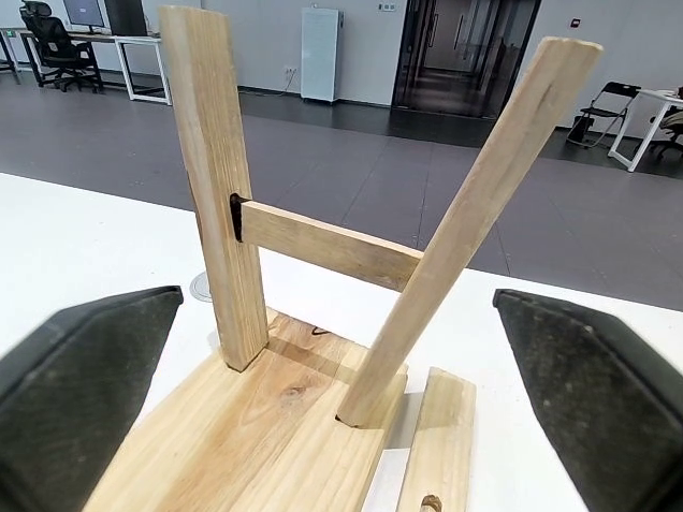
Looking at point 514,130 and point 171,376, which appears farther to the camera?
point 171,376

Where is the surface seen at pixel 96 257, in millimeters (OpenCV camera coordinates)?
(-278, 2, 369)

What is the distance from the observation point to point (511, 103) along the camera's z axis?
120mm

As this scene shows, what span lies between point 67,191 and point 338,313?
1.548 feet

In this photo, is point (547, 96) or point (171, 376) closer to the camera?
point (547, 96)

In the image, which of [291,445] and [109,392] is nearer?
[109,392]

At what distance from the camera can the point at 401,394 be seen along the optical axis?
0.739 ft

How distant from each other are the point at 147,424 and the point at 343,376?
124 millimetres

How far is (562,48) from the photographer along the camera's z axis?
0.352 ft

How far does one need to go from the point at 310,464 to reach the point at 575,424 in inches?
6.15

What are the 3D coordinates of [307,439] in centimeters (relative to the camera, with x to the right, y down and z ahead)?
(-2.0, 11.0, 18.9)

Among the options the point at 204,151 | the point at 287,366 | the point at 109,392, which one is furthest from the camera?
the point at 287,366

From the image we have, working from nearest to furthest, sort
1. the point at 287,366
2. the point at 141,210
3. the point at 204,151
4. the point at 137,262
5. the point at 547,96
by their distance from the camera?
the point at 547,96, the point at 204,151, the point at 287,366, the point at 137,262, the point at 141,210

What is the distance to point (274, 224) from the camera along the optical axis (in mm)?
187

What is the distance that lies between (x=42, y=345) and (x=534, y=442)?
0.280 metres

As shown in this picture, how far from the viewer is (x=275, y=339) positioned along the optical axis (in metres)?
0.250

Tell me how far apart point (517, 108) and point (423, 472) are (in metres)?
0.187

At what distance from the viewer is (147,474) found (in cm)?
16.6

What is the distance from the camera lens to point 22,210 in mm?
440

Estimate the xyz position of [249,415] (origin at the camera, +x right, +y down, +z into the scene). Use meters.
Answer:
(-0.057, 0.100, 0.197)

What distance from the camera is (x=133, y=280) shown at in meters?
0.341

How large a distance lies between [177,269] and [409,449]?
0.294 meters

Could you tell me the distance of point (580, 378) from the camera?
62 mm
